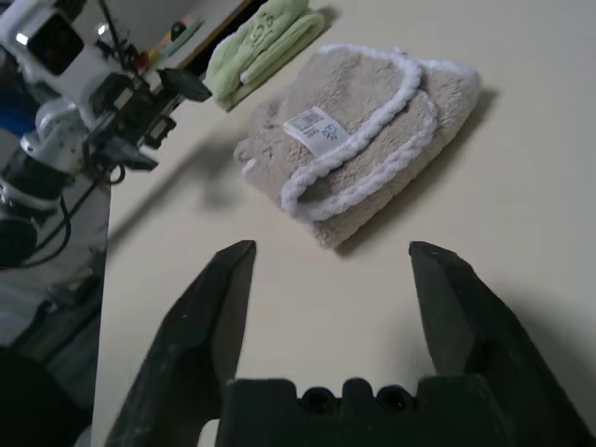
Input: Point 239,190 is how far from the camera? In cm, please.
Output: about 33.2 cm
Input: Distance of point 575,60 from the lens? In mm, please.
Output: about 196 mm
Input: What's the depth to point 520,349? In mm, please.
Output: about 74 mm
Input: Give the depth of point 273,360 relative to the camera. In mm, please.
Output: about 193 mm
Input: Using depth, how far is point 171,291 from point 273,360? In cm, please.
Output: about 13.7 cm
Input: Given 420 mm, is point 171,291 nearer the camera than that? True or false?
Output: true
